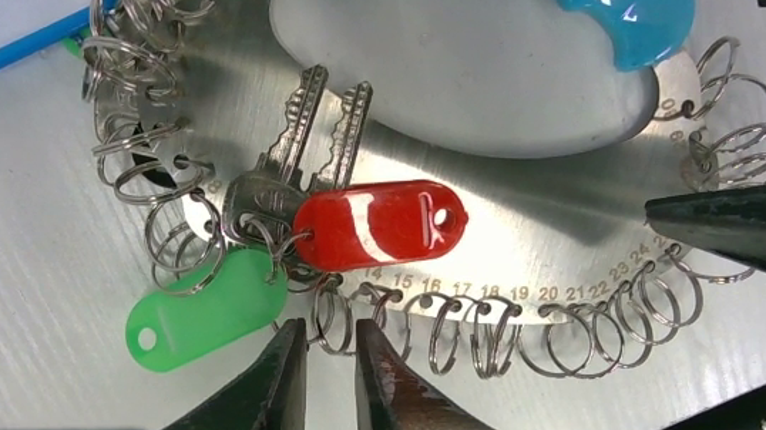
Question: Judging by the image, how wide do you think the red-tagged key is, in inches?
Answer: 0.9 in

Question: What is the maximum extent of the red-tagged key, in inches?
Answer: 1.9 in

Question: Measure how far the red-tagged key at x=387, y=224 and the green tag at x=172, y=331 are from each other. [inches]
Answer: 2.6 in

